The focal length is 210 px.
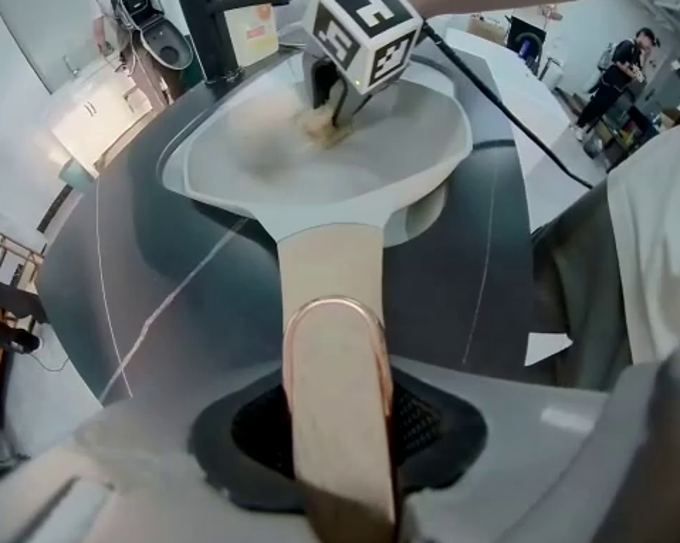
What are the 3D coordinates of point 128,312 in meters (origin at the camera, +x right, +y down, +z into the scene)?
(-0.161, 0.037, 0.122)

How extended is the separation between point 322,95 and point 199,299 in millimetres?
269

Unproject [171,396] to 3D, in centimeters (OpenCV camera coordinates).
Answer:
(-10.6, 8.4, 10.7)

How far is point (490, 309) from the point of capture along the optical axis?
0.133 metres

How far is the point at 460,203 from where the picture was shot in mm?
161

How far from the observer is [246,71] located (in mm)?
243

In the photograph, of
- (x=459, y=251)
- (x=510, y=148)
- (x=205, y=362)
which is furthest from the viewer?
(x=510, y=148)

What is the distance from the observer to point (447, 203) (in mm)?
161

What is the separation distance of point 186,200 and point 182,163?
63 millimetres

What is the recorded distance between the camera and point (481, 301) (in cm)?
13.5

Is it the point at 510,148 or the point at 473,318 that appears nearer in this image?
the point at 473,318

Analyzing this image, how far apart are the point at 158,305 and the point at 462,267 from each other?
0.221m

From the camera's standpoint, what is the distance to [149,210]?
0.155 meters

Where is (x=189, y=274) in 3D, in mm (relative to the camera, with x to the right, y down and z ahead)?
(-110, 4, 137)

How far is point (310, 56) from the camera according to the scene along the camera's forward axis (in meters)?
0.171

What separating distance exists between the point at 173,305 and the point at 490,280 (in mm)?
227

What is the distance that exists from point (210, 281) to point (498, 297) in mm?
203

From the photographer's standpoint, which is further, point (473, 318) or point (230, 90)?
point (230, 90)

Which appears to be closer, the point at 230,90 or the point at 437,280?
the point at 437,280

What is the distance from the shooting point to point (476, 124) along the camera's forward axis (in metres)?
0.200

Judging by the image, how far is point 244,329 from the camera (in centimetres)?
12.7

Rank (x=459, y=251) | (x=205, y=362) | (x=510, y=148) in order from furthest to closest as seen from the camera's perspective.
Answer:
1. (x=510, y=148)
2. (x=459, y=251)
3. (x=205, y=362)

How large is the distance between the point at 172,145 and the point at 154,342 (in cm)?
22.6
